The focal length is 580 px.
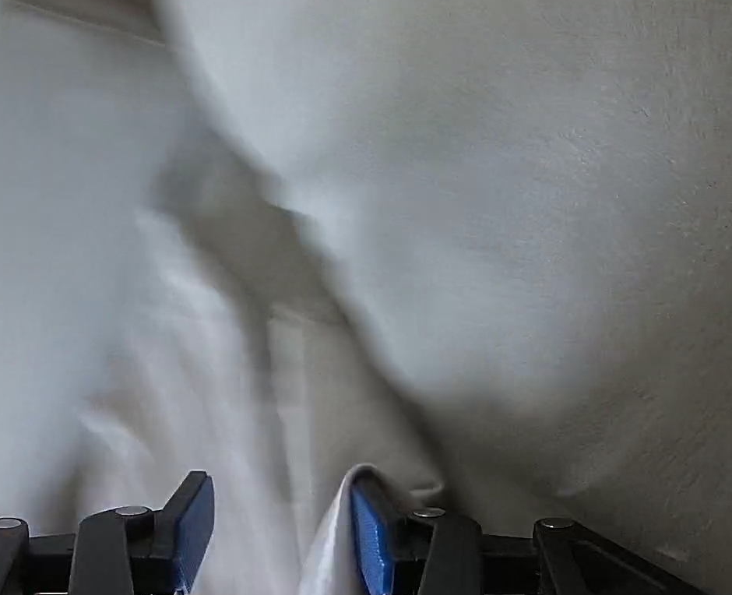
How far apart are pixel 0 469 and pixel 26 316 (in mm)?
223

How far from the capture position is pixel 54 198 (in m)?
0.409

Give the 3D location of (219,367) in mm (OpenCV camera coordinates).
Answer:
(-76, 36, 294)

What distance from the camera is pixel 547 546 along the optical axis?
8.2 centimetres

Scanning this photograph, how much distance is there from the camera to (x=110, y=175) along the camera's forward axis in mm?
403

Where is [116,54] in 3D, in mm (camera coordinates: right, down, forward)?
(-169, -178, 362)

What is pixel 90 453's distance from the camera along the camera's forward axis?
1.753 ft

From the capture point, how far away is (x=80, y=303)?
0.455m

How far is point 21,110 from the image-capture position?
0.375 metres

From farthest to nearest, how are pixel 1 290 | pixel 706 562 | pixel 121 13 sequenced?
1. pixel 1 290
2. pixel 121 13
3. pixel 706 562

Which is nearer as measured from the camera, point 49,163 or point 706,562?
point 706,562

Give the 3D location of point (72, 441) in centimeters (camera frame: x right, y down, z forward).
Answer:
(-29.9, 14.4, 52.8)

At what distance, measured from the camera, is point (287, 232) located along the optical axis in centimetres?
29.0

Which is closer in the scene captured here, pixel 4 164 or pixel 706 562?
pixel 706 562

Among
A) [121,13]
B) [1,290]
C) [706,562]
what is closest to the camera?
[706,562]

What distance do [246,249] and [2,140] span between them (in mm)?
250

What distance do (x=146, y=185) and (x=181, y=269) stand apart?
8.4cm

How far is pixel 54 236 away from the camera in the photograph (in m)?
0.424

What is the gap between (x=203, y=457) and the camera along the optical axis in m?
0.295

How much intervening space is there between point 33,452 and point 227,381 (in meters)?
0.398

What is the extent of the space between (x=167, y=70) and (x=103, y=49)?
0.052m

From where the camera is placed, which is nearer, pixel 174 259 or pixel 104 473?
pixel 174 259

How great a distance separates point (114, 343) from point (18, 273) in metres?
0.108
